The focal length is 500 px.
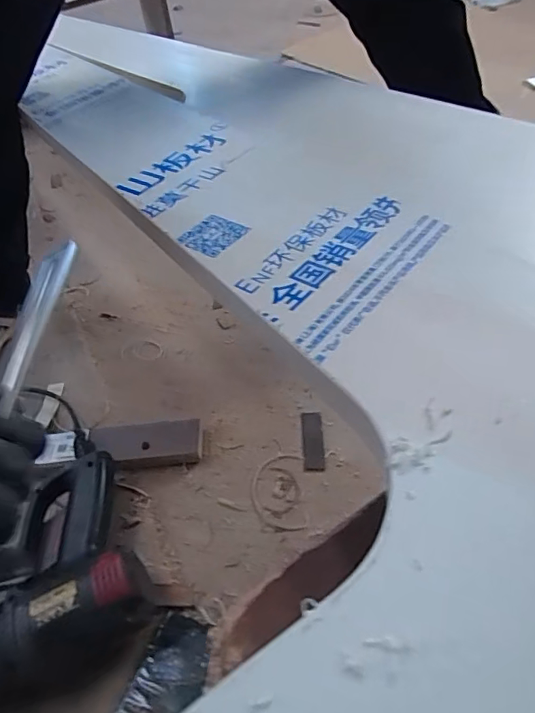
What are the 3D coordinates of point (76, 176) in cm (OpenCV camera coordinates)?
(-43.6, -41.1, 109.2)

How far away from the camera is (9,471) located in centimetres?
22.8

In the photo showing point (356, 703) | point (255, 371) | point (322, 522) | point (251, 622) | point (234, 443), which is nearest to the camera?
point (356, 703)

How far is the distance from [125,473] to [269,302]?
1.281ft

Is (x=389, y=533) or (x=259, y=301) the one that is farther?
(x=259, y=301)

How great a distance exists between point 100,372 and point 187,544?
28.5 centimetres

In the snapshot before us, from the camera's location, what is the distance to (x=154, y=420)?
2.011 ft

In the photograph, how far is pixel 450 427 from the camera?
189mm

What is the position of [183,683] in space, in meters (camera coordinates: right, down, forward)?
(-0.070, 0.270, 0.425)

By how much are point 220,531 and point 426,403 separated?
1.224ft

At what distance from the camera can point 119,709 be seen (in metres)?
0.420

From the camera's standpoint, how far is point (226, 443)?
1.928ft

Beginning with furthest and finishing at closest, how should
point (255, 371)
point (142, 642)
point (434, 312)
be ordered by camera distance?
point (255, 371), point (142, 642), point (434, 312)

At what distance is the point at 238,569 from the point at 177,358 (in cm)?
30.2

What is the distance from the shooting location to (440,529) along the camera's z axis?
16.6cm

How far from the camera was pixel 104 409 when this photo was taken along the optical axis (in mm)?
635

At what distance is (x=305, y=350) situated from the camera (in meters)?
0.224

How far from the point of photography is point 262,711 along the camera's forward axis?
0.450 ft

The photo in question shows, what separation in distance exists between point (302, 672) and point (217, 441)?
0.456 m

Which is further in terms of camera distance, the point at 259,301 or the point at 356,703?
the point at 259,301

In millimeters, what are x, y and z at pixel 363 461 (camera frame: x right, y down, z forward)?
(103, 113, 559)

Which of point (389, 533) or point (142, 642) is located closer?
point (389, 533)

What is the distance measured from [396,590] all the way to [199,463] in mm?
436
